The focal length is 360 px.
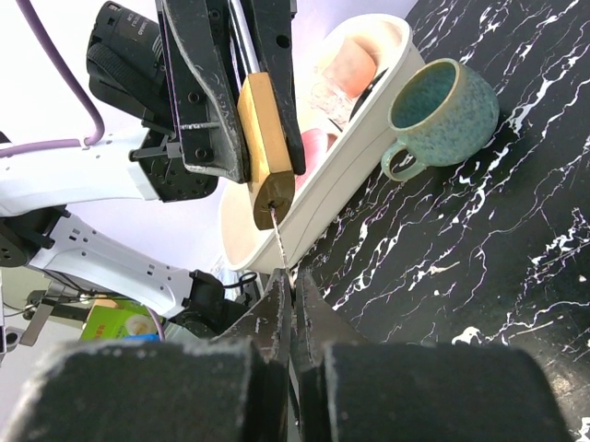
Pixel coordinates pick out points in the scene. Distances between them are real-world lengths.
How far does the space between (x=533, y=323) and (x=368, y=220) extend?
25.6 centimetres

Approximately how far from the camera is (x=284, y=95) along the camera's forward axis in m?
0.165

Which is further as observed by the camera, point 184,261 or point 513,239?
point 184,261

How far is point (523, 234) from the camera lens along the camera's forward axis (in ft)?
1.066

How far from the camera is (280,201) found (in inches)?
5.87

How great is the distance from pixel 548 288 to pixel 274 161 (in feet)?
0.907

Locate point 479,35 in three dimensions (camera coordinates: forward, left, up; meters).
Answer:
(0.492, -0.250, 0.261)

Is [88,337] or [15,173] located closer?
[15,173]

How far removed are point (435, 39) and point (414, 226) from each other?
34.0 cm

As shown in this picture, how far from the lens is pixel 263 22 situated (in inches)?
7.31

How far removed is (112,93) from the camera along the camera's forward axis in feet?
0.905

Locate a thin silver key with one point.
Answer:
(280, 240)

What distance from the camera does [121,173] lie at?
0.330m

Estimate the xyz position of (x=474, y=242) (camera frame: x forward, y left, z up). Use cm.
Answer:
(36.1, -17.7, -1.8)

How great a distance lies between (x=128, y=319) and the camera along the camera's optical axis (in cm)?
100.4

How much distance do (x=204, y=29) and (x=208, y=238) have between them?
740mm

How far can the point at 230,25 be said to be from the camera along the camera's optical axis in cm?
18.4

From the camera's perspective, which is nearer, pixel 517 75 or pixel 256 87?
pixel 256 87

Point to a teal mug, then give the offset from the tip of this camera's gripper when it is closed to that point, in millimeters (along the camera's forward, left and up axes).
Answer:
[443, 115], offset (211, -147, 129)
